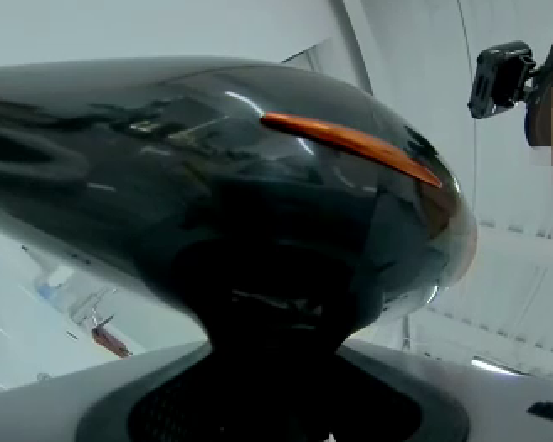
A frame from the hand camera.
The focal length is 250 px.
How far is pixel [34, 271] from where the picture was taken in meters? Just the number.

0.58

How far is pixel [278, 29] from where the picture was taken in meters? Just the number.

1.09

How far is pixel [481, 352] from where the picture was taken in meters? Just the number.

2.90

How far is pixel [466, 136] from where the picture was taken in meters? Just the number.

1.48

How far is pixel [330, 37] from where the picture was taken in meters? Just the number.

1.38

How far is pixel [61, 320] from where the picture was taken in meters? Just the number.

0.59

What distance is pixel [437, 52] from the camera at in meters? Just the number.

1.25

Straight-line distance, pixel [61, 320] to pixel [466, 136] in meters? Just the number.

2.32

